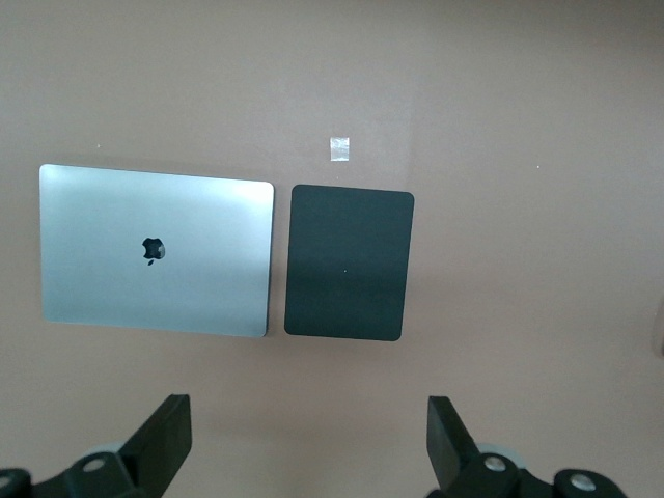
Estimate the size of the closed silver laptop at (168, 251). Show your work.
True size ≈ 30.5 cm
Edge pixels: (42, 241), (270, 260)
Apparent size = sqrt((270 - 42)^2 + (260 - 241)^2) = 229 px
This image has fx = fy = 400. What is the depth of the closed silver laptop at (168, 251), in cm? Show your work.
Depth = focal length * true size / apparent size = 400 * 30.5 / 229 = 53.3 cm
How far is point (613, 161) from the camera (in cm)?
53.2
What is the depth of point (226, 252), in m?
0.534
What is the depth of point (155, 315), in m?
0.546
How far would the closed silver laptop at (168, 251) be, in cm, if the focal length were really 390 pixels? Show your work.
Depth = focal length * true size / apparent size = 390 * 30.5 / 229 = 51.9 cm
